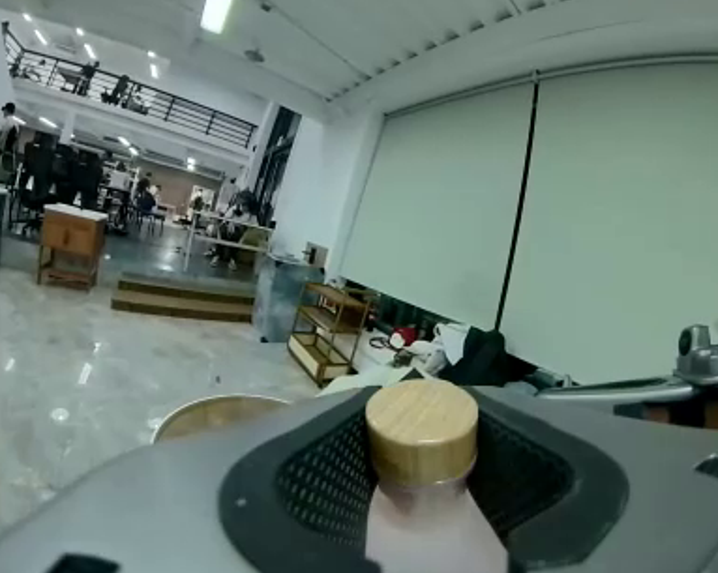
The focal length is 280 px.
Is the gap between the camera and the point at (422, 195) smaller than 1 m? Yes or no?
No
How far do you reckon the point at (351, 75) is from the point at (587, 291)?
About 2.97 m apart.
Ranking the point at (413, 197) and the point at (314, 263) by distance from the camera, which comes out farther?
I think the point at (314, 263).
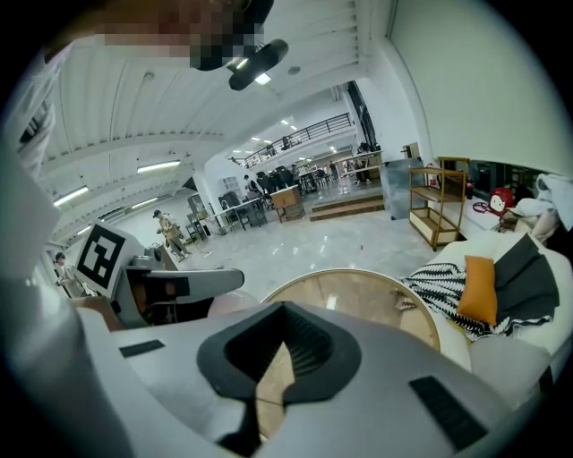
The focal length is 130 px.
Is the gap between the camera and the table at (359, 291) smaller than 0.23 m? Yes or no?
No
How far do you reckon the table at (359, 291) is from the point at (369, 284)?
About 0.05 m apart.
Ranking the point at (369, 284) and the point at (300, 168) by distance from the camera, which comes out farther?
I think the point at (300, 168).
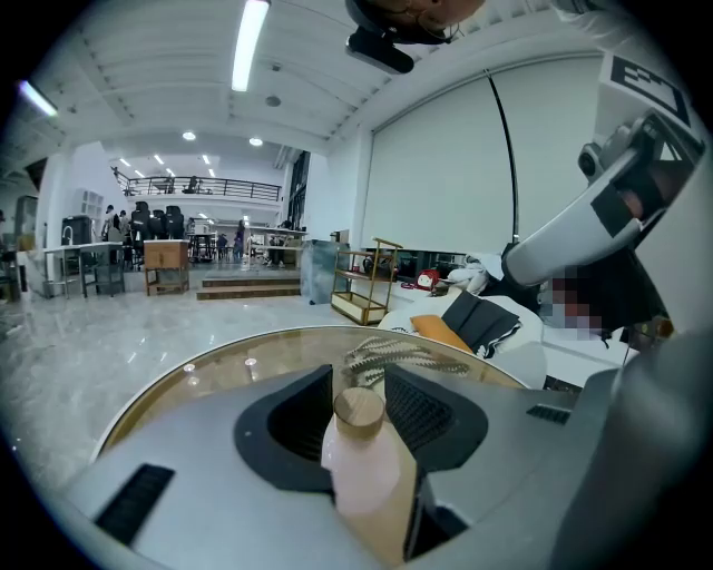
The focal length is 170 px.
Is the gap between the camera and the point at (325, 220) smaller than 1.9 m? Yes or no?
No
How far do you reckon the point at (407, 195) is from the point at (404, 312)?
About 1.30 m apart.
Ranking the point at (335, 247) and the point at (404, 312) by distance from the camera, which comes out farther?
I think the point at (335, 247).
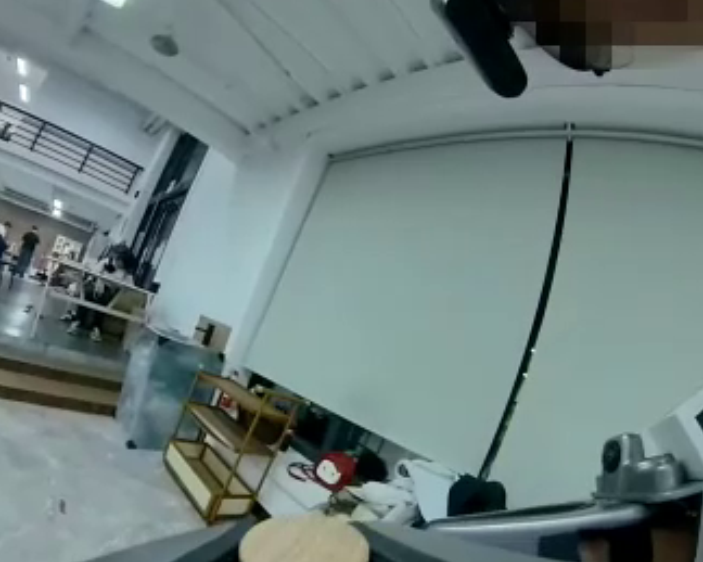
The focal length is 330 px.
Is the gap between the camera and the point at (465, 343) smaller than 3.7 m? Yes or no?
Yes
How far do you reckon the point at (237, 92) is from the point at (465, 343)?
About 2.63 m apart.
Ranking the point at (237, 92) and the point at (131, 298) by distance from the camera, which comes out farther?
I think the point at (131, 298).
